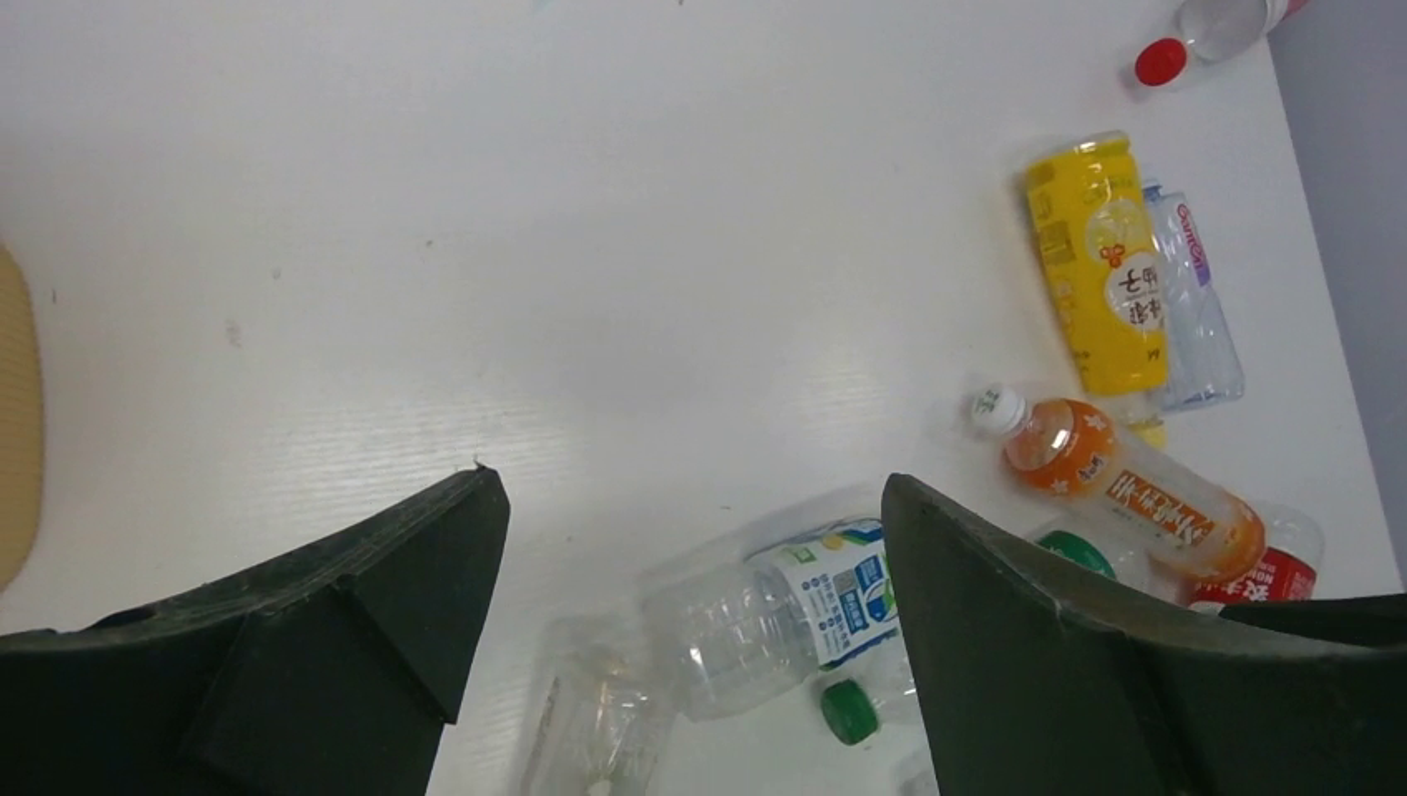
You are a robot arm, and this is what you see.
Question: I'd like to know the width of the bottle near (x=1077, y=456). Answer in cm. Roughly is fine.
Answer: Approx. 6 centimeters

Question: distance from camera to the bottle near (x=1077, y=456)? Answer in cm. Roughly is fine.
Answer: Approx. 44 centimeters

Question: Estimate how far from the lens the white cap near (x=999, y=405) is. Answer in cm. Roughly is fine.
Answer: Approx. 44 centimeters

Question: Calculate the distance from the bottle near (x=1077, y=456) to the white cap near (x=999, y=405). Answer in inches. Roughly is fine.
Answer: Approx. 2 inches

